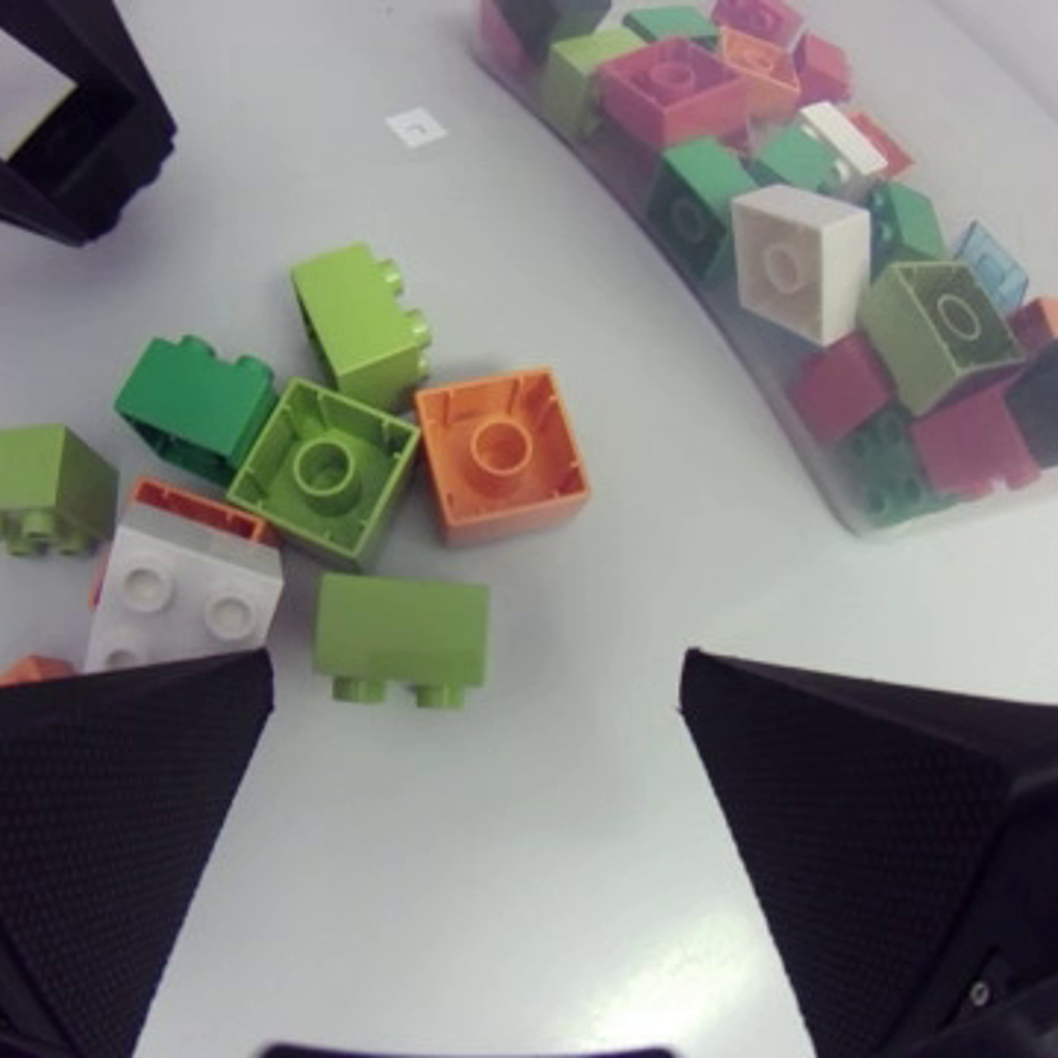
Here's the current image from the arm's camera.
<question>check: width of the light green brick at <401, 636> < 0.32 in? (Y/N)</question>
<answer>N</answer>
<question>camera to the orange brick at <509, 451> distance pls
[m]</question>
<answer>It's about 0.148 m away.</answer>
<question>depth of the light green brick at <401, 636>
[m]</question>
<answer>The depth is 0.119 m.</answer>
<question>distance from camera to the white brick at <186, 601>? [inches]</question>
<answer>Around 4.2 in.</answer>
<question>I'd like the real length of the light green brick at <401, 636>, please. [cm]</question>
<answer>around 3.2 cm</answer>
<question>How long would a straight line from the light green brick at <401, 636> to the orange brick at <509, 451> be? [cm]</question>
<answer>Straight line: 5.0 cm.</answer>
